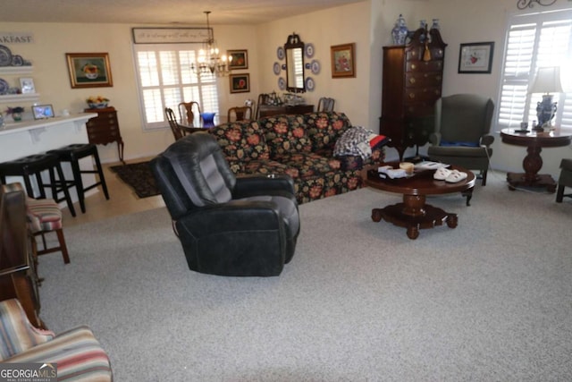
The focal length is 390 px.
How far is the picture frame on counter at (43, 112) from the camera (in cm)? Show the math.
Opposite edges: (32, 111), (54, 111)
Physical span ≈ 26.7 cm
Span in pixels = 54 - 32 = 22 px
Depth = focal length * physical span / span in pixels = 390 * 26.7 / 22 = 473.3 cm
